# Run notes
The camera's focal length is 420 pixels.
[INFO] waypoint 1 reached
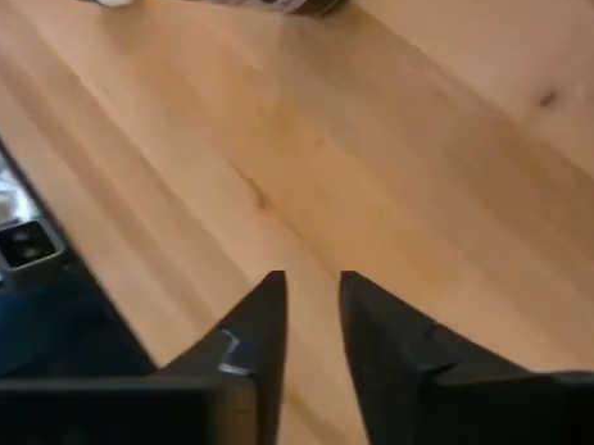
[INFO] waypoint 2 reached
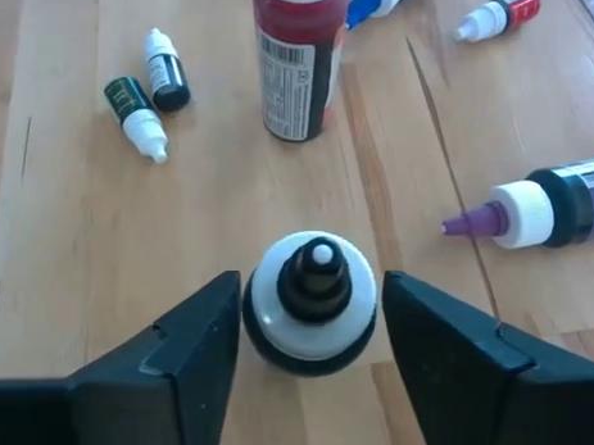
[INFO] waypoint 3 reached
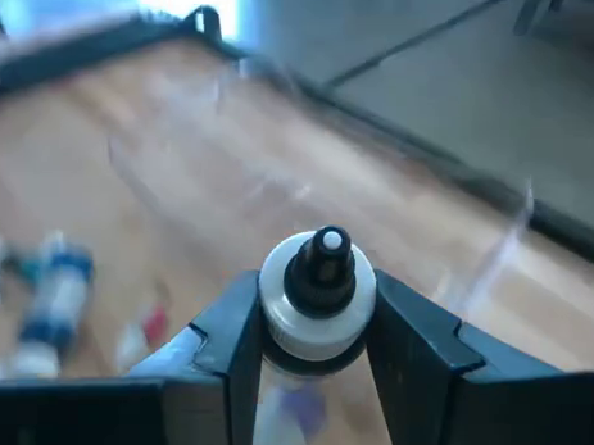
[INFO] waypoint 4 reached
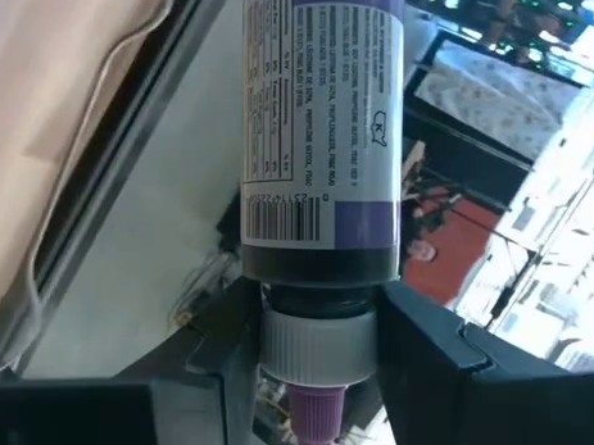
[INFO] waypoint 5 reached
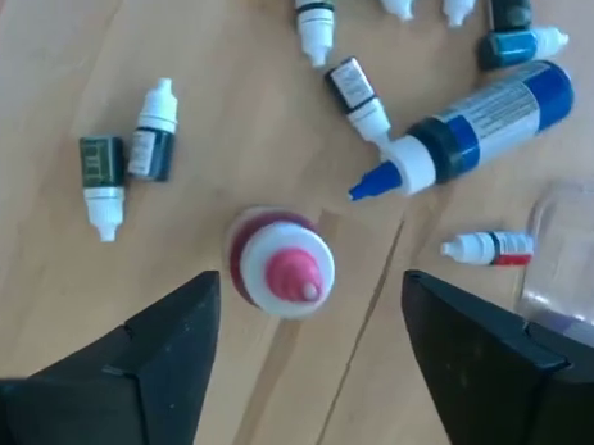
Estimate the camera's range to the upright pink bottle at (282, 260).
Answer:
4.5 inches.
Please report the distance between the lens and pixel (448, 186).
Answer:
9.2 inches.
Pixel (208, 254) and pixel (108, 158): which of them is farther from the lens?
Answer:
Pixel (208, 254).
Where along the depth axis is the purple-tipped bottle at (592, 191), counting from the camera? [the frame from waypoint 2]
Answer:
6.6 inches.
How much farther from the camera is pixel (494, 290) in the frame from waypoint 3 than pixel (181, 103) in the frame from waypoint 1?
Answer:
5.3 inches.
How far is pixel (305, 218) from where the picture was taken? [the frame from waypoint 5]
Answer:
8.6 inches.
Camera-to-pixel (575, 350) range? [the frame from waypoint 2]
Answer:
6.9 inches.
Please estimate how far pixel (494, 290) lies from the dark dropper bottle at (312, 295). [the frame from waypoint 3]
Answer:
11.9 inches.
